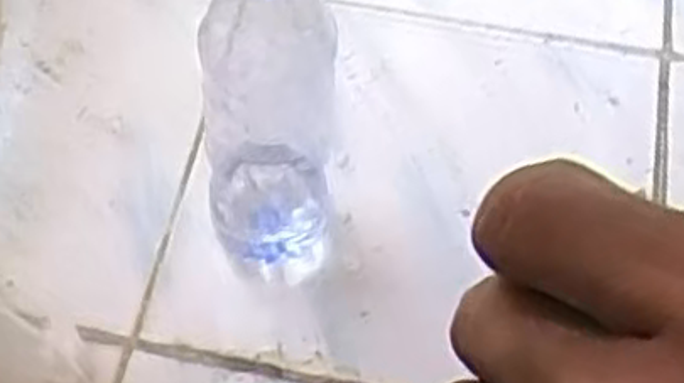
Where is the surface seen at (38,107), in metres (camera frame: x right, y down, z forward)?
(-0.203, -0.057, 0.739)

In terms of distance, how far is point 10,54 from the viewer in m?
0.748

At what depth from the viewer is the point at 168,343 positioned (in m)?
0.648

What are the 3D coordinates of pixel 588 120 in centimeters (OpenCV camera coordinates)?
(16.0, -4.6, 74.9)

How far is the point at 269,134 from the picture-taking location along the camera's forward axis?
64.0cm

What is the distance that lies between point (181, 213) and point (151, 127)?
74 millimetres

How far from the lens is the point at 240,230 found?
667 millimetres

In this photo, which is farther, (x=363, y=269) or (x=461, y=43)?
(x=461, y=43)

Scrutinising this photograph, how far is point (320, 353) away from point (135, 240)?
0.451 ft

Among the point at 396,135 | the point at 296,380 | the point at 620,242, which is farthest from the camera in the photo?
the point at 396,135

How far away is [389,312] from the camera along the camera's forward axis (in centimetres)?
67.2

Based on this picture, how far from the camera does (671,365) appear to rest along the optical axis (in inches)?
6.38

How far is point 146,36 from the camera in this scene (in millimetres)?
787

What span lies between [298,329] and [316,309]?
17mm

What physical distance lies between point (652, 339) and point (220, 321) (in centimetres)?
50.7

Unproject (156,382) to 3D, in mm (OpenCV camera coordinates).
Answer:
(-106, 109, 629)

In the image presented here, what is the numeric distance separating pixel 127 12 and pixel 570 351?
660 mm

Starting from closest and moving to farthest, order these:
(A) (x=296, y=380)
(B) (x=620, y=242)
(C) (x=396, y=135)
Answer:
(B) (x=620, y=242), (A) (x=296, y=380), (C) (x=396, y=135)

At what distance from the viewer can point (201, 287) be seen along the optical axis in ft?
2.196

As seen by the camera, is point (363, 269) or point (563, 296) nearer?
point (563, 296)

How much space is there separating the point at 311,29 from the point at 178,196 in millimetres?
164

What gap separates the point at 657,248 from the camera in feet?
0.558
